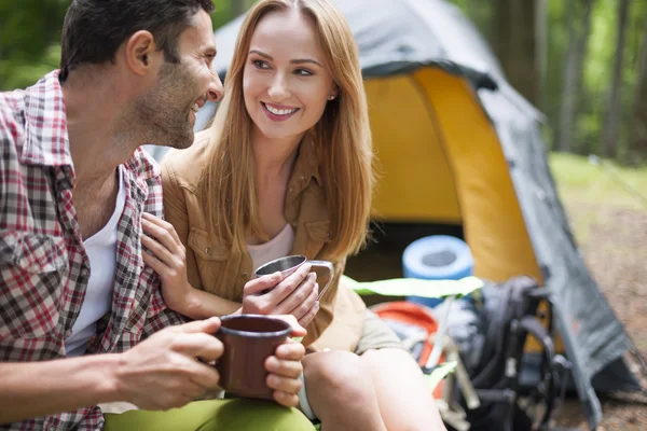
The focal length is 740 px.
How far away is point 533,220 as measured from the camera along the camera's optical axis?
12.2 ft

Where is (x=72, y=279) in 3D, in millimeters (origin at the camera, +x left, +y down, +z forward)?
(510, 131, 1506)

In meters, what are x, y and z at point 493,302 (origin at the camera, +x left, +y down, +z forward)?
(-0.77, 0.39, 3.34)

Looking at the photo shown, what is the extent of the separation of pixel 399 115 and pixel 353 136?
354 centimetres

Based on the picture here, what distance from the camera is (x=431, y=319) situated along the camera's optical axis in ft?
10.3

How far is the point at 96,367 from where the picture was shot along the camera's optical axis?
4.24 feet

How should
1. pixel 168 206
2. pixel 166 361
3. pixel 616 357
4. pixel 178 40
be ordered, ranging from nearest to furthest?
pixel 166 361 → pixel 178 40 → pixel 168 206 → pixel 616 357

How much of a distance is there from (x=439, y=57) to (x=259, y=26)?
181 centimetres

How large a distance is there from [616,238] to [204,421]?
6.17m

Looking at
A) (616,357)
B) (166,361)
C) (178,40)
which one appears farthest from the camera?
(616,357)

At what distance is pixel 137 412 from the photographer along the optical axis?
5.37ft

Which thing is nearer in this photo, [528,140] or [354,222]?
[354,222]

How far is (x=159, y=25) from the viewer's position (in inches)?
58.5

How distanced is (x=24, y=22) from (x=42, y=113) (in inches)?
315

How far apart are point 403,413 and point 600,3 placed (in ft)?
68.0

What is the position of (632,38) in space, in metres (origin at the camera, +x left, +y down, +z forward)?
(-8.54, -4.90, 20.45)

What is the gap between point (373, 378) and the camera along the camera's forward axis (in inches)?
78.0

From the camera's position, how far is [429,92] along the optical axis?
14.6ft

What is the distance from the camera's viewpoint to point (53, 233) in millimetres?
1406

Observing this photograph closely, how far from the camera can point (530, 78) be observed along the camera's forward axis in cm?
757

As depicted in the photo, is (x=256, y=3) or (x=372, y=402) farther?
(x=256, y=3)

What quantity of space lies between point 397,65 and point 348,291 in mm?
1698
